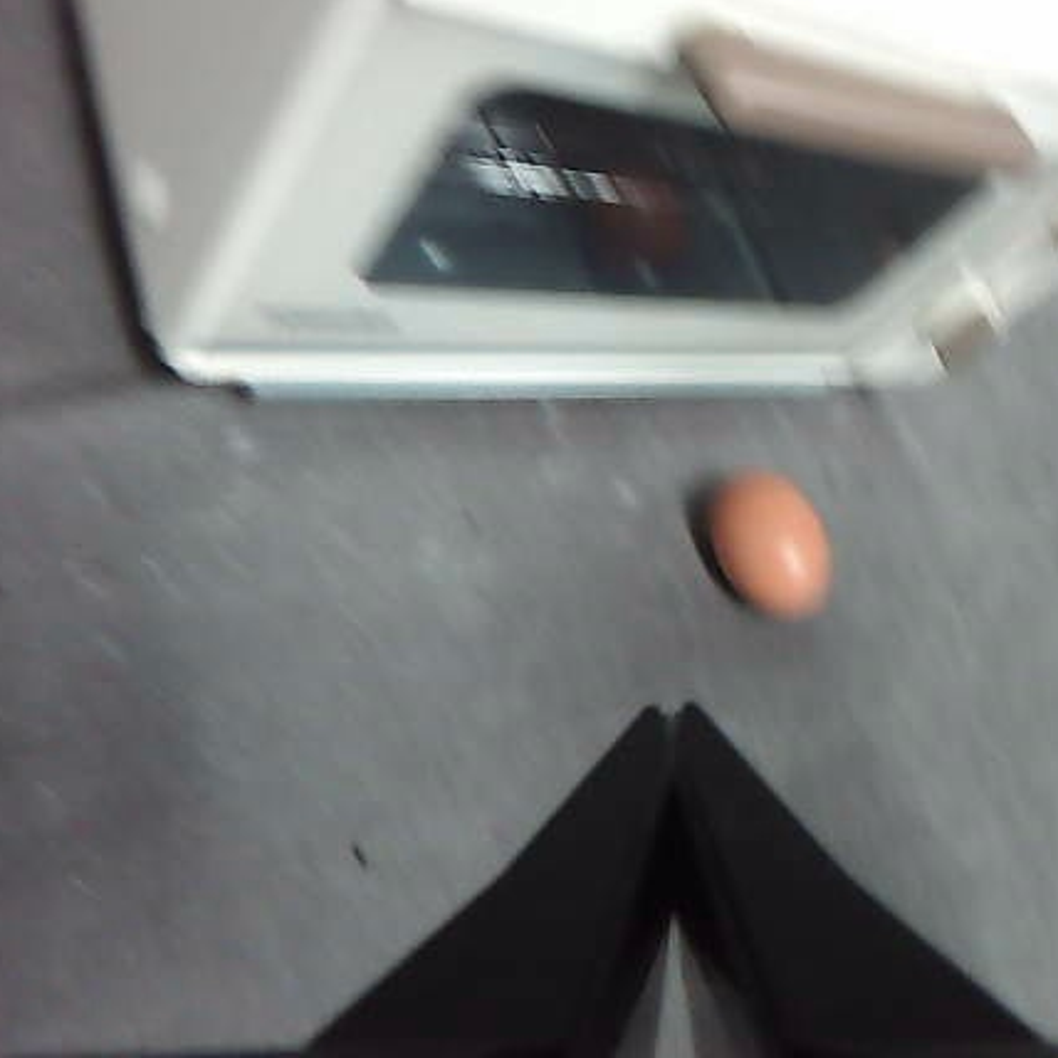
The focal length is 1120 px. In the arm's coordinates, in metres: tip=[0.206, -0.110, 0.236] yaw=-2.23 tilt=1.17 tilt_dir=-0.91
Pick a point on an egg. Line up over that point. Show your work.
Egg: at (767, 532)
Spot straight below the gripper: below the picture
Offset right in the picture ≈ 0.145 m
Offset up in the picture ≈ 0.213 m
Picture right, in the arm's axes = (cos(yaw), sin(yaw)) = (cos(-2.23), sin(-2.23)) = (-0.612, -0.790)
Picture up, in the arm's axes = (-sin(yaw), cos(yaw)) = (0.790, -0.612)
Move = offset right × picture right + offset up × picture up = 0.145 × (-0.612, -0.790) + 0.213 × (0.790, -0.612) = (0.080, -0.245) m
New position = tip + move = (0.206, -0.110) + (0.080, -0.245) = (0.286, -0.355) m
Distance to move = √(0.080² + (-0.245)²) = 0.258 m
Lined up to begin with (within 0.02 m)? 0.258 ≥ 0.02, so no
